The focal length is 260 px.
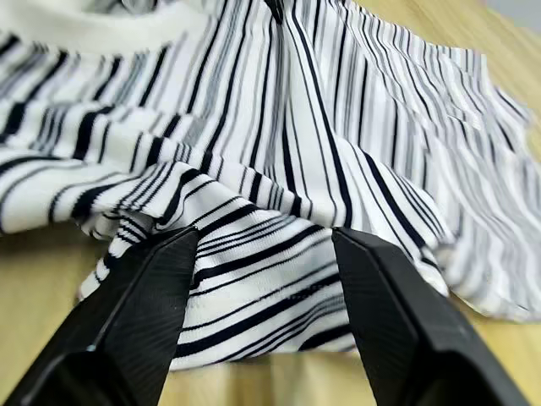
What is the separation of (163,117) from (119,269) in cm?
8.7

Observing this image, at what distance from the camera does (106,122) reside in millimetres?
104

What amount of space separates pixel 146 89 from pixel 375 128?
141 millimetres

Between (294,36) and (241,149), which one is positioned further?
(294,36)

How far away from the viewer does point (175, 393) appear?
8.5 cm

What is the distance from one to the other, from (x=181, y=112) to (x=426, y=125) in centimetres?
18.1

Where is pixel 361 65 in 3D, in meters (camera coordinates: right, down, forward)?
(0.071, -0.119, 0.201)

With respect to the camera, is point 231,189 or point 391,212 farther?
point 391,212

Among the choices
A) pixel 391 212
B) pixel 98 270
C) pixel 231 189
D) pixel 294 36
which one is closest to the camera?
pixel 98 270

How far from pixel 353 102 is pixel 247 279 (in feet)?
0.49

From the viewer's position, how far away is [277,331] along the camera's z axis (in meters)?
0.10

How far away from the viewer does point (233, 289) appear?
98mm

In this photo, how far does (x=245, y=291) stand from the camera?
0.324 ft

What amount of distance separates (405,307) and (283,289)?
0.05m

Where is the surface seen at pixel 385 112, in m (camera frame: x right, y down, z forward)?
(0.082, -0.074, 0.182)

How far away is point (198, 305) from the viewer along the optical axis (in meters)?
0.09

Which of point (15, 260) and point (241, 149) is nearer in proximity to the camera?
point (15, 260)

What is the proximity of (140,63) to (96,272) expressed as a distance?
114 mm

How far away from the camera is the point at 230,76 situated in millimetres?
157

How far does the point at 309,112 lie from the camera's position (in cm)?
15.1

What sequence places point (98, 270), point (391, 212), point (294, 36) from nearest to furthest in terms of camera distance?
1. point (98, 270)
2. point (391, 212)
3. point (294, 36)

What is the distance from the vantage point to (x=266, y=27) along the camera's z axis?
0.19m

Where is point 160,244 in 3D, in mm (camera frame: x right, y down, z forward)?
(-32, 8, 74)
